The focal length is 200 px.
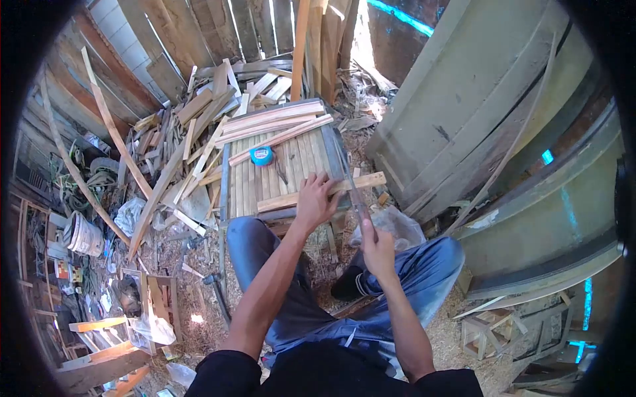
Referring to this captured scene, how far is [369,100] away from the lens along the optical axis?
1127 mm

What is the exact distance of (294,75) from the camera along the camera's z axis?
0.69 meters

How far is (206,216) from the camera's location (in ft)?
2.80

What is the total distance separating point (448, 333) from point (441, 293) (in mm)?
495

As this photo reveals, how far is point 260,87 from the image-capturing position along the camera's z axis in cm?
86.2

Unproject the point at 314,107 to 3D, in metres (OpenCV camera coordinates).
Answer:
(-0.021, -0.305, 0.589)

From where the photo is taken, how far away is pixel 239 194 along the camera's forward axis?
1.710 feet

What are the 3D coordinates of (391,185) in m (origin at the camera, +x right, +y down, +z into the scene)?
(0.297, -0.083, 0.823)

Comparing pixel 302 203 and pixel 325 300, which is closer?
pixel 302 203

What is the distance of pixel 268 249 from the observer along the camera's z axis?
0.40m

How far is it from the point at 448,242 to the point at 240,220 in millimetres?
495

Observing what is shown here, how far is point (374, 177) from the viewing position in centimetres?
48.6

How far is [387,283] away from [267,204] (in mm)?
323

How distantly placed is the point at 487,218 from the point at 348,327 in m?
0.53

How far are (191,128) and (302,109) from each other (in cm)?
60.0

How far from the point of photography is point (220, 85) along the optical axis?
77.7cm

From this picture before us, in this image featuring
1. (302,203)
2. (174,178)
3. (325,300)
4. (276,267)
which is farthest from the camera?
(174,178)

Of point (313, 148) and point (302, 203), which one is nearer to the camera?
point (302, 203)

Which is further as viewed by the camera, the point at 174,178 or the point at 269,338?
the point at 174,178

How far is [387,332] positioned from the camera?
40.5 cm

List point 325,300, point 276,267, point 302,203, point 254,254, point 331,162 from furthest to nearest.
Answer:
point 325,300
point 331,162
point 302,203
point 254,254
point 276,267

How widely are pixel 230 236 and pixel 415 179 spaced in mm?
647

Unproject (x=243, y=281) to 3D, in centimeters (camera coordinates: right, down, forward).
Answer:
(-16.4, 16.3, 38.6)
